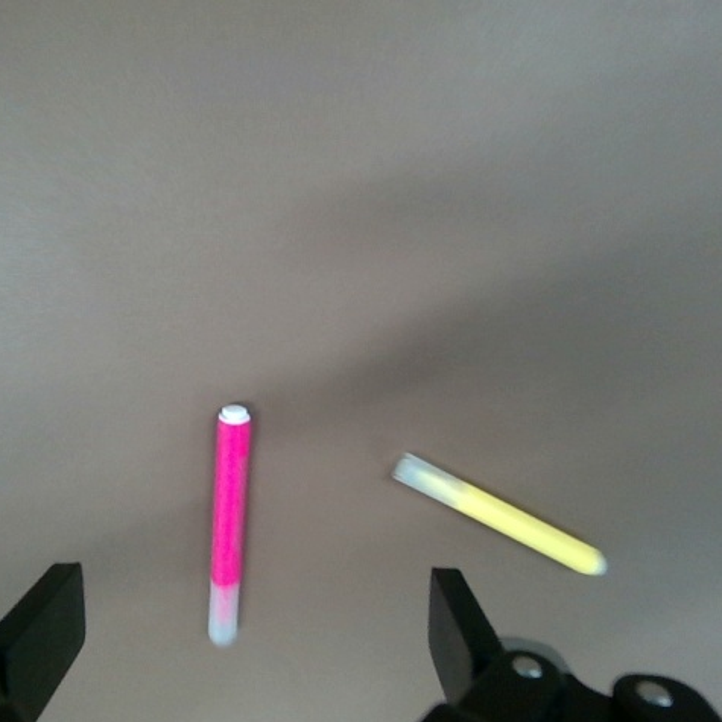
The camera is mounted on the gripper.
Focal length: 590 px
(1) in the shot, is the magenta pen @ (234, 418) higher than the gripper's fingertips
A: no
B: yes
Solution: B
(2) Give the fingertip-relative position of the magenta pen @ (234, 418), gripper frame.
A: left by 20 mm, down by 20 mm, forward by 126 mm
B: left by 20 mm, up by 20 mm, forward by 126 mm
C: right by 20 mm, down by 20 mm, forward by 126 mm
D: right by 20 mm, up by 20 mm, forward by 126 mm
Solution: B
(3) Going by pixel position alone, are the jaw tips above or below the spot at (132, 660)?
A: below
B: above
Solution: B
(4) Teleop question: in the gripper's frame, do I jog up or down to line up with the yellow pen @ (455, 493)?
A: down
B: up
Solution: A
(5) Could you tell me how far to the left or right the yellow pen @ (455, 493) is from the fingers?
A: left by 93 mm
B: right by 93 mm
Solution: B
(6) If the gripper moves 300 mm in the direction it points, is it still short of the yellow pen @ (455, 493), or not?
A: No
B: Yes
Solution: A
